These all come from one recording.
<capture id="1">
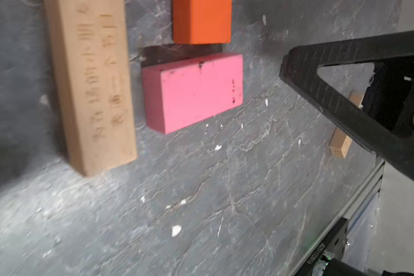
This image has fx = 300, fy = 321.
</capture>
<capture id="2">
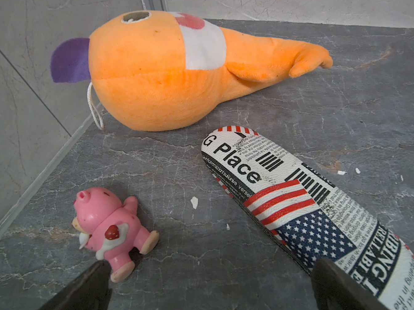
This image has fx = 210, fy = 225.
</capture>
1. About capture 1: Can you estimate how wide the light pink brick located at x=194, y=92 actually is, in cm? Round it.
3
